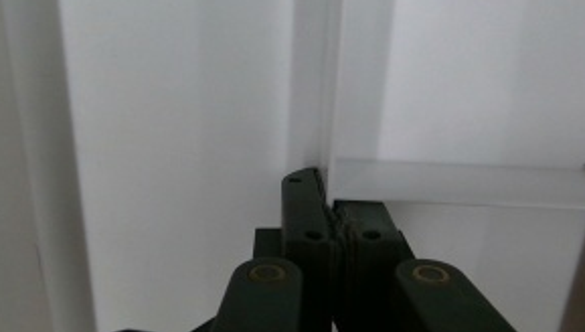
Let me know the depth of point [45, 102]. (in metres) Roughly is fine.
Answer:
Maybe 0.15 m.
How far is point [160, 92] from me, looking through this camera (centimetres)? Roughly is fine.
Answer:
15 cm or so.
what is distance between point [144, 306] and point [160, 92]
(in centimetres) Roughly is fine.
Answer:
Looks like 9 cm.
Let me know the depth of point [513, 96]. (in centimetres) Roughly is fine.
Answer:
I'd say 14 cm.
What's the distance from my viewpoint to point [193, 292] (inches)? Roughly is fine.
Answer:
Looks like 7 in.
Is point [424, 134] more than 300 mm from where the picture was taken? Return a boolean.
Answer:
false
